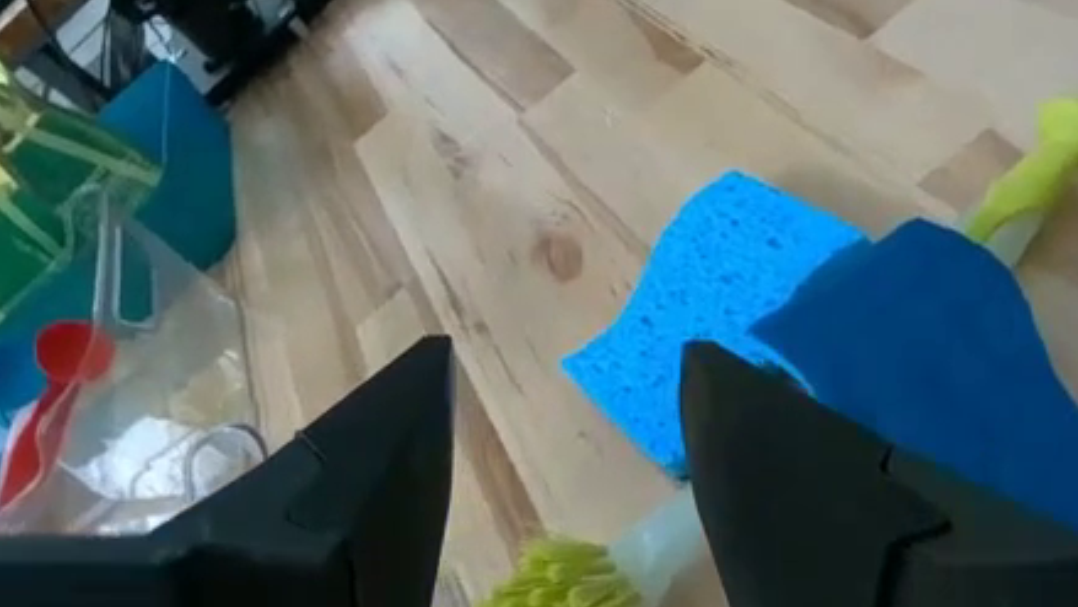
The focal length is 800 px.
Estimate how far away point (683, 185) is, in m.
0.347
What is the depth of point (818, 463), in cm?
7.1
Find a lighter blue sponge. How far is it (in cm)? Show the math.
Location: (745, 239)
Edge pixels: (618, 424), (790, 197)
Span in the image = √((790 - 618)² + (424 - 197)²) = 285 px
Physical span ≈ 10.4 cm
Distance from the camera = focal length · physical span / span in the image = 800 · 10.4 / 285 = 29.2 cm
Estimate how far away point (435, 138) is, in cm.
47.4
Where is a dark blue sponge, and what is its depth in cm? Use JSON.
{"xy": [904, 332], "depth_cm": 22.2}
